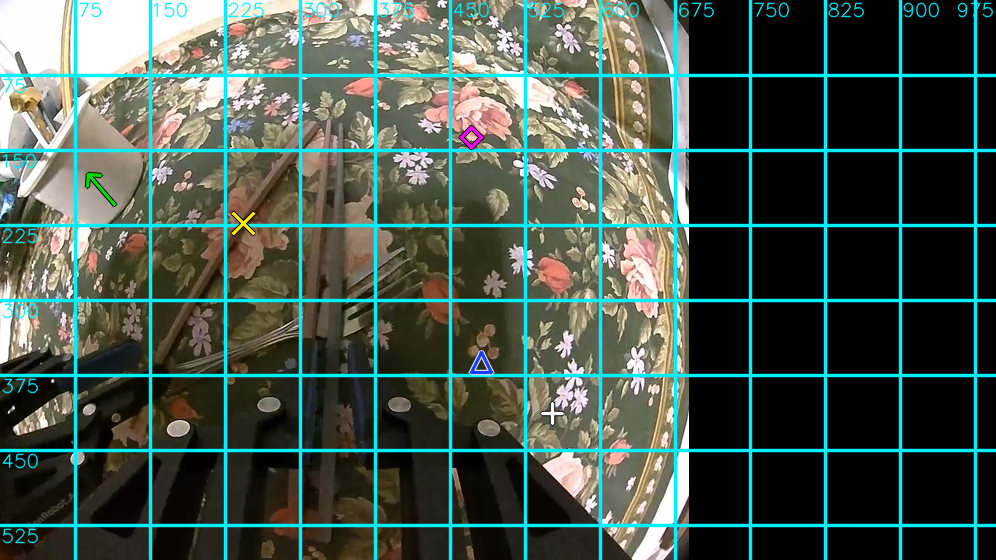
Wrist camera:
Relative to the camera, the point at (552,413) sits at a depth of 103 mm.
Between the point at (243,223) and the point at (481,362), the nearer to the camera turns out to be the point at (481,362).
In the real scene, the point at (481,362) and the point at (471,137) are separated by 126 mm, point to point.
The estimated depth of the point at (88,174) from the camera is 137 mm.
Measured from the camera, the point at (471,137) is 147 mm away.
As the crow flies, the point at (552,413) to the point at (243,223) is 194 mm.
